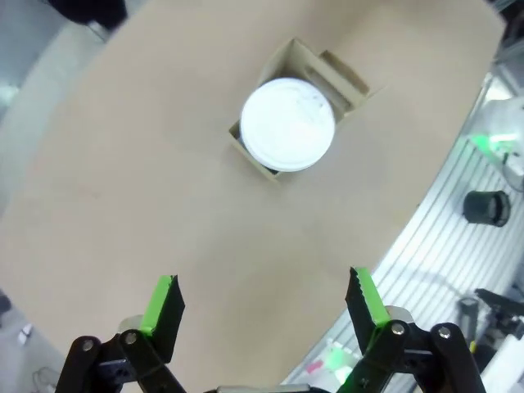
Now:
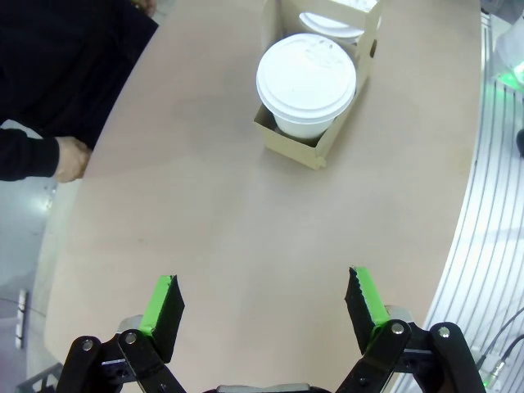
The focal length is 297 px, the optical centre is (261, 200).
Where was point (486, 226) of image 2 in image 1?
[407, 262]
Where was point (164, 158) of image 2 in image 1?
[135, 125]
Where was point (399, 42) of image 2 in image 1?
[391, 84]
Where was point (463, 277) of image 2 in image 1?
hidden
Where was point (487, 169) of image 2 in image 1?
[427, 214]
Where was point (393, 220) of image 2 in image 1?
[323, 244]
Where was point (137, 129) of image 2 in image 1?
[117, 87]
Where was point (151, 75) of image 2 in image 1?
[144, 34]
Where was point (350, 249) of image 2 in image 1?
[279, 257]
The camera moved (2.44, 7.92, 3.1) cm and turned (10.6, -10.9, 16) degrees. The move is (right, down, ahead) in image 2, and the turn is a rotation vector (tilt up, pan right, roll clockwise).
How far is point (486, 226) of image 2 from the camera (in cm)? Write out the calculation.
Match in image 1: (407, 262)
Lens distortion: too large to triangulate
Depth by eye ≈ 47.1 cm
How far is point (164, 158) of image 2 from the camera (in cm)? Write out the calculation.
Match in image 1: (135, 125)
Lens distortion: too large to triangulate
Depth by eye ≈ 45.0 cm
